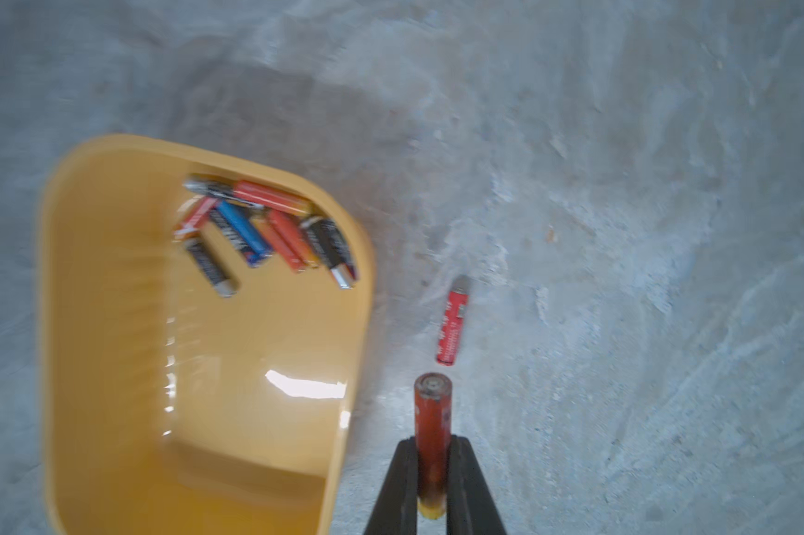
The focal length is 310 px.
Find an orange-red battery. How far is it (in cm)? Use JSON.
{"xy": [257, 219], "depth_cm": 21.2}
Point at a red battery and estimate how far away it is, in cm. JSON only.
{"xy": [458, 296], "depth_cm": 21.1}
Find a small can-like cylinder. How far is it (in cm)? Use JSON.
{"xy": [196, 248], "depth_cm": 22.1}
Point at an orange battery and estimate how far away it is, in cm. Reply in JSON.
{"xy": [248, 190], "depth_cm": 19.4}
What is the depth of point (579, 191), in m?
0.20
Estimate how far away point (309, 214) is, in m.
0.21
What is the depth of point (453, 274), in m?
0.22
